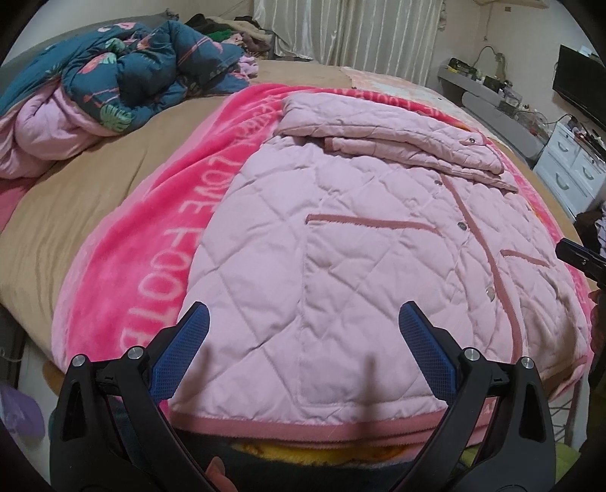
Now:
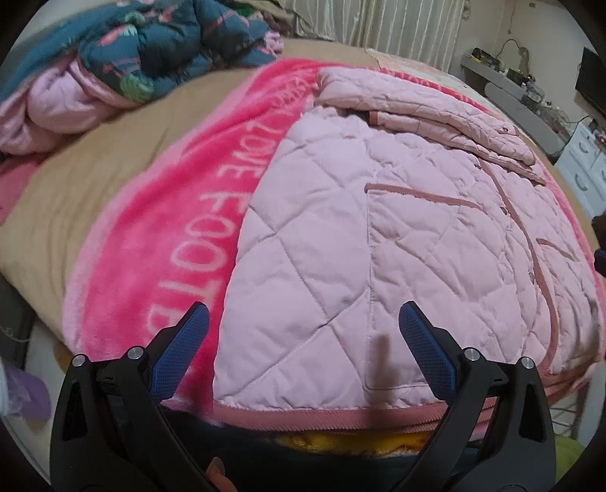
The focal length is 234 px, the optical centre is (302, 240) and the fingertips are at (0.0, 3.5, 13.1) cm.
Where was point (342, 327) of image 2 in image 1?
[272, 350]
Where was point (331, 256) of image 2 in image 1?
[263, 287]
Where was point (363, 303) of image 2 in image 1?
[293, 329]
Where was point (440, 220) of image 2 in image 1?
[377, 246]
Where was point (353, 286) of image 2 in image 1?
[282, 314]
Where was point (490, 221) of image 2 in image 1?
[439, 241]
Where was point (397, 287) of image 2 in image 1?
[326, 314]
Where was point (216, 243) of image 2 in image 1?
[175, 275]
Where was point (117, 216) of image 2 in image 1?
[95, 249]
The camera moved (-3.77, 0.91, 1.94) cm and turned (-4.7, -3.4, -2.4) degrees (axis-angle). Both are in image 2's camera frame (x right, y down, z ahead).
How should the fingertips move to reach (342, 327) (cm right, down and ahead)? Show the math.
In image 1: (272, 350)
Lens distortion: too large to triangulate
Depth ≈ 12.8 cm
Right of the camera ≈ 2.3 cm
Down from the camera ≈ 5.1 cm
From the fingertips = (right, down, depth) - fingertips = (2.3, 5.1, 12.8) - (0.0, 3.5, 13.1) = (2.3, 1.6, -0.3) cm
Between the fingers? maybe
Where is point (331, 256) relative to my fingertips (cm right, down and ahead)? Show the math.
In image 1: (263, 287)
Lens distortion: small
Corrected for the turn = (263, 287) rotated by (4.7, 3.4, 2.4) degrees = (276, 266)
Disparity in x = 276 - 331 = -55 px
Pixels from centre = 276 - 302 = -26 px
Depth = (focal length * move right - pixels from centre * move ahead) / disparity = (234 * (-3.77) - (-26) * 1.94) / (-55) = (-882.18 - (-50.44)) / (-55) = -831.74 / (-55) = 15.1 cm
Right of the camera = (x - centre x) * depth / focal length = (331 - 302) * 15.1 / 234 = 1.9 cm
Down from the camera = (y - centre y) * depth / focal length = (256 - 240) * 15.1 / 234 = 1.0 cm
From the fingertips = (right, down, depth) - fingertips = (1.9, 1.0, 15.1) - (0.0, 3.5, 13.1) = (1.9, -2.5, 2.0) cm
Between the fingers? no
